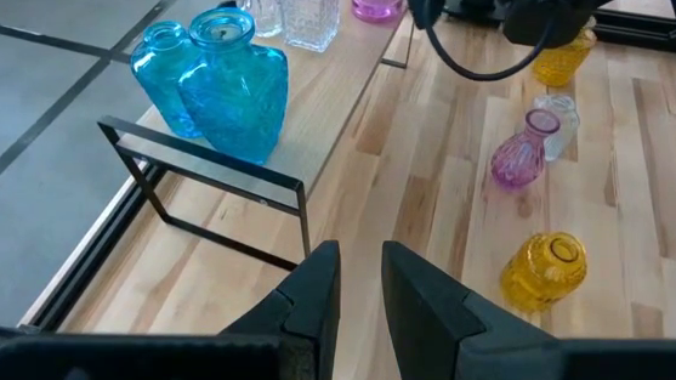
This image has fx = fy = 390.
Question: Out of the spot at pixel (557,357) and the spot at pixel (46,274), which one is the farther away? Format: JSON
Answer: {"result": "spot at pixel (46,274)"}

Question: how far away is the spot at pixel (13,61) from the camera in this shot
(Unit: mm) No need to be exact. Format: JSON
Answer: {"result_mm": 1988}

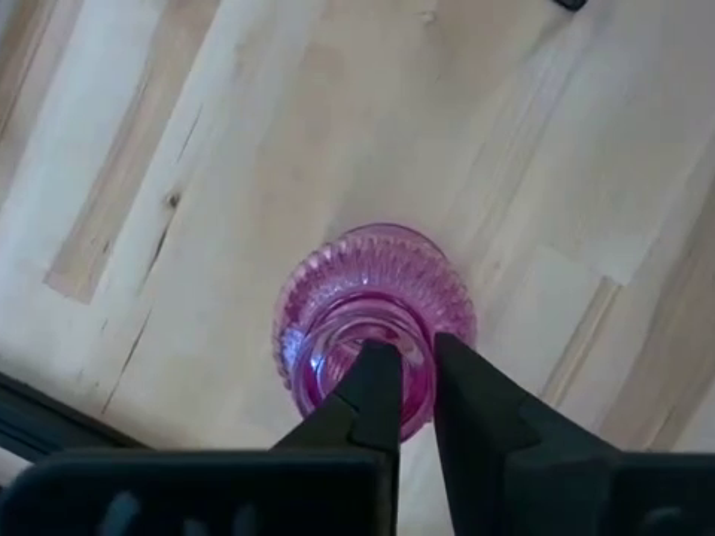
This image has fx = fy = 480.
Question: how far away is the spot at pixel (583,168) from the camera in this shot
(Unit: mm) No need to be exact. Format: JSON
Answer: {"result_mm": 205}

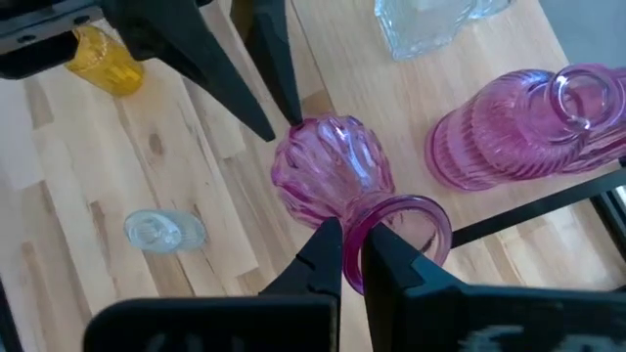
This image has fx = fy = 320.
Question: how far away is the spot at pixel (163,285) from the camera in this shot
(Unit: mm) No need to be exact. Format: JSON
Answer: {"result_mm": 398}

